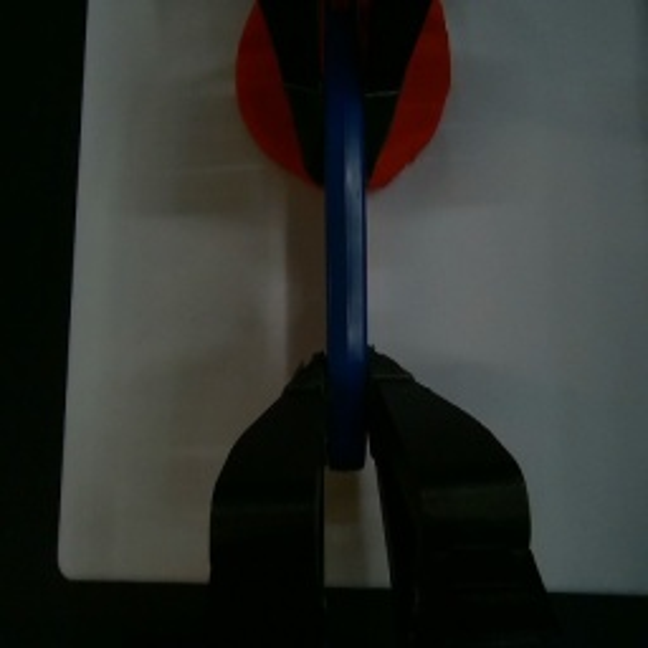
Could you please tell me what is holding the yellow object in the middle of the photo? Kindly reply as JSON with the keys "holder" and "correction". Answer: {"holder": "black gripper fingers", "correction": "The object in the middle is blue, not yellow."}
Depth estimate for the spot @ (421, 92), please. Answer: 6.6 in.
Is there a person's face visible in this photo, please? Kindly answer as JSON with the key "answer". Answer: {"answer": "no"}
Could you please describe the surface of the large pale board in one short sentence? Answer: It looks mostly smooth and plain, with some soft shadows across it.
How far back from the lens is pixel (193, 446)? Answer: 6.4 in.
